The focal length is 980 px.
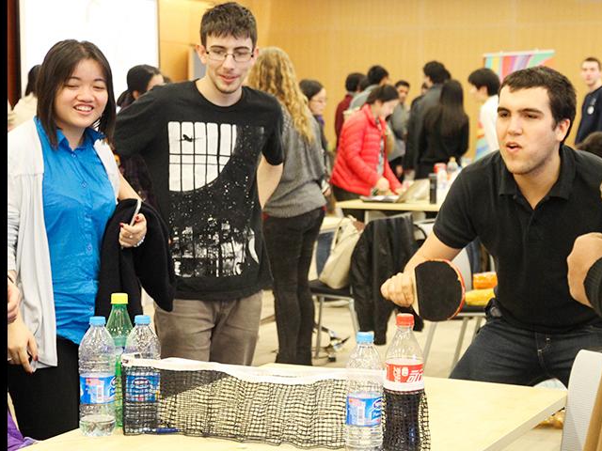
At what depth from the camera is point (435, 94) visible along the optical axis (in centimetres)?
987

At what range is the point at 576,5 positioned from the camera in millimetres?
13644

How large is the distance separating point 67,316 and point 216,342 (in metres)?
0.94

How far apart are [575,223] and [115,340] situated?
5.43 feet

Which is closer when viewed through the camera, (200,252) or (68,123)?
(68,123)

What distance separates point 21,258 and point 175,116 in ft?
3.15

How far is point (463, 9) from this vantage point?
14.6m

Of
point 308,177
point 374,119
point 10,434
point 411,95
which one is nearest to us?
point 10,434

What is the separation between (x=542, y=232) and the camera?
3350 millimetres

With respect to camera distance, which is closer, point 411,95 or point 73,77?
point 73,77

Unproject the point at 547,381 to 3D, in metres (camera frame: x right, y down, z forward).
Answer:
(1.08, 0.69, 4.24)

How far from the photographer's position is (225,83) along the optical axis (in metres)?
3.54

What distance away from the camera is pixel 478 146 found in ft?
29.6

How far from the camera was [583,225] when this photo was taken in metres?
3.34

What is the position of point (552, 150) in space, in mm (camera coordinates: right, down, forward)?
(886, -264, 3412)

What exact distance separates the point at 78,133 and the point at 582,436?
173 cm

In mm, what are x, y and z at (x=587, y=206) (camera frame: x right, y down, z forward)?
(991, -67, 3345)

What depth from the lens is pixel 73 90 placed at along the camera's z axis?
2.96 metres

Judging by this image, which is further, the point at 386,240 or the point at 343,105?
the point at 343,105

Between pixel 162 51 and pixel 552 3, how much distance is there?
5.58 m

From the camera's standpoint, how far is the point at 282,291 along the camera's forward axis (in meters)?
5.47

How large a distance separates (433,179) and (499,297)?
4493 mm

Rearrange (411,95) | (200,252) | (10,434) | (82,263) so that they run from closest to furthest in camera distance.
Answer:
(10,434)
(82,263)
(200,252)
(411,95)
